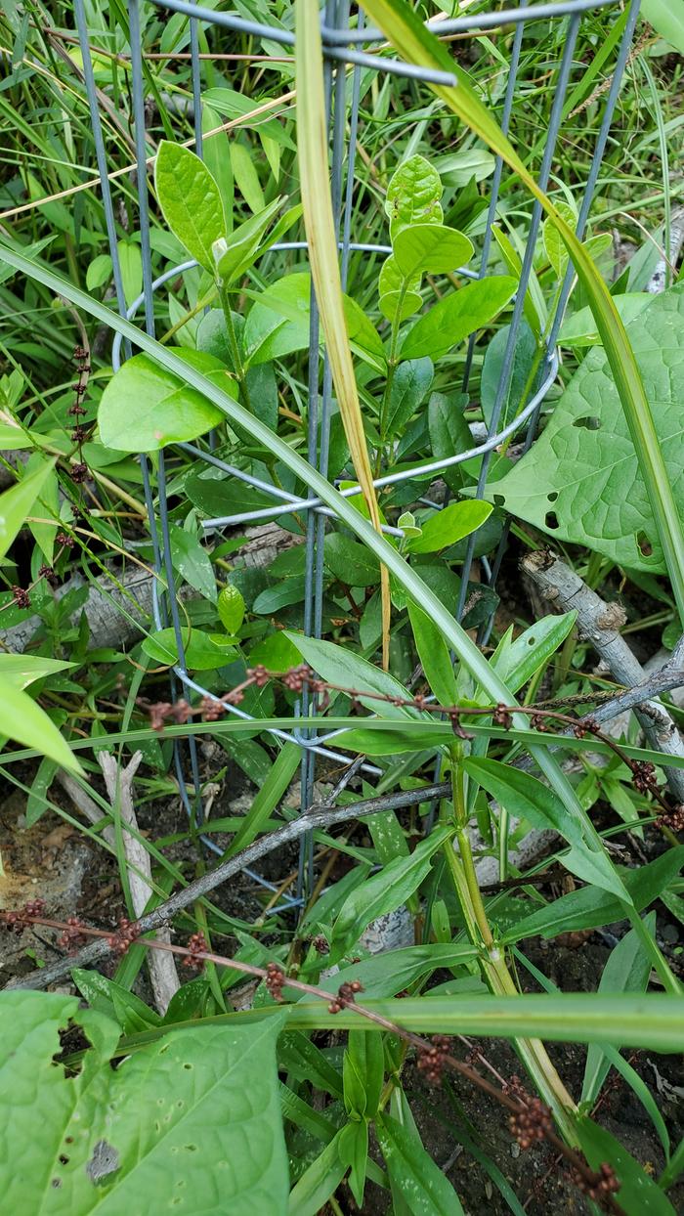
From the camera's viewpoint, the farther of the dry wooden stick located at (x=139, y=868) and the glossy dark green leaf located at (x=547, y=817) is the dry wooden stick.
From where the picture was taken, the surface at (x=108, y=590) is about 81 cm away.
In camera coordinates, the green plant stem located at (x=498, y=961) has a depth of 56 cm.
Depth comparison of the surface at (x=598, y=1024) and the surface at (x=404, y=399): the farther is the surface at (x=404, y=399).
Relative to the camera, the surface at (x=159, y=405) sits at a depth of 54 cm.
The straight-line distance between the green plant stem located at (x=498, y=961) and the glossy dark green leaf located at (x=547, y=817) is 8 cm.
